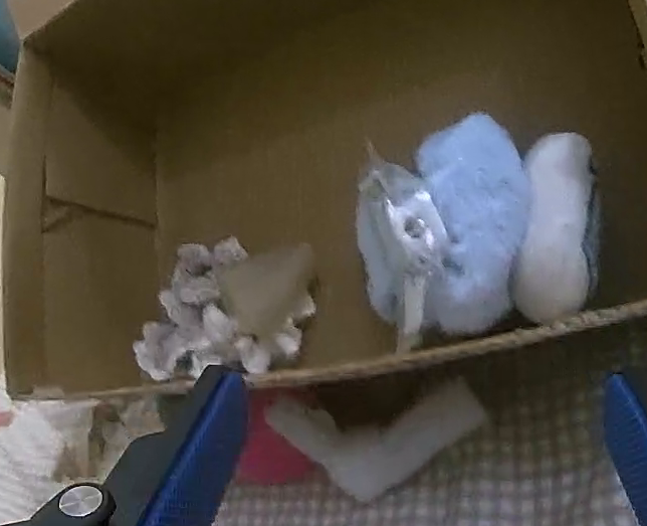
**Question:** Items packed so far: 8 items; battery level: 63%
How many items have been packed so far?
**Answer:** 8 items

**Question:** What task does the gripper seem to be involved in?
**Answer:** Putting soft items into a box

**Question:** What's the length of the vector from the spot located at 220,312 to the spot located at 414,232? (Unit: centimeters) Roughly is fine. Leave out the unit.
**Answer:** 13

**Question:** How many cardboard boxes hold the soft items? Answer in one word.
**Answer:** One

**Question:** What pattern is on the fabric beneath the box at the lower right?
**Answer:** A checked pattern

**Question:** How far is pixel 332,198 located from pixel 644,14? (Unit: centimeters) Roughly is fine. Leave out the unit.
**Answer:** 18

